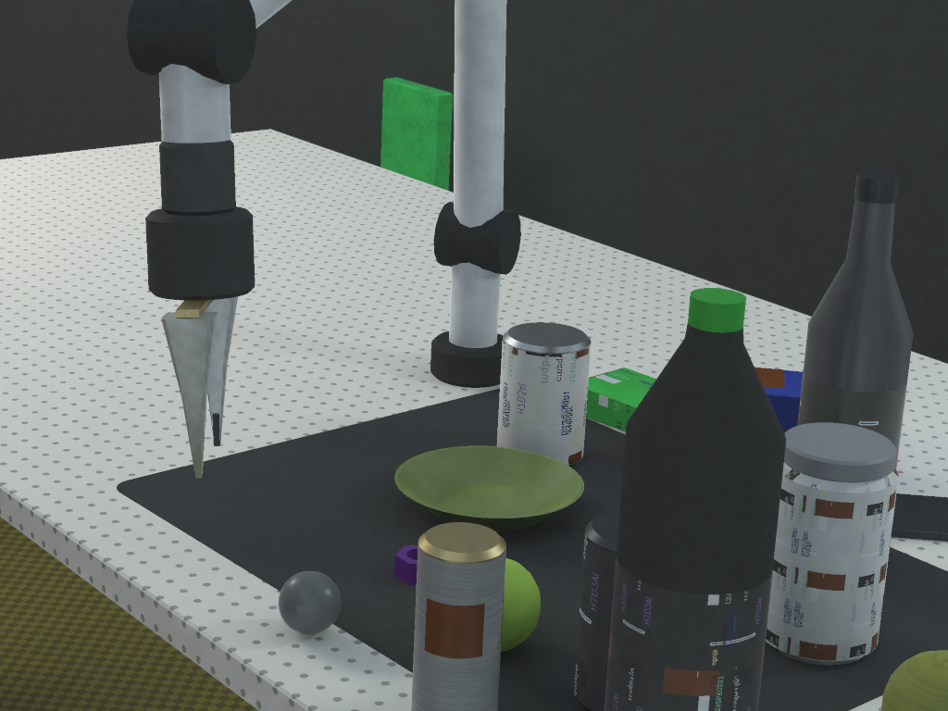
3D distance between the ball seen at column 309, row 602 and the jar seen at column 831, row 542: 35 centimeters
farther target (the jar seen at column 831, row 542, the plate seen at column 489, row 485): the plate
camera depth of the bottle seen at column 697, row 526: 104 centimeters
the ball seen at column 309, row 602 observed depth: 130 centimeters
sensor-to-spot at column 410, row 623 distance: 134 centimeters
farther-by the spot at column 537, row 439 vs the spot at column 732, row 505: 58 centimeters
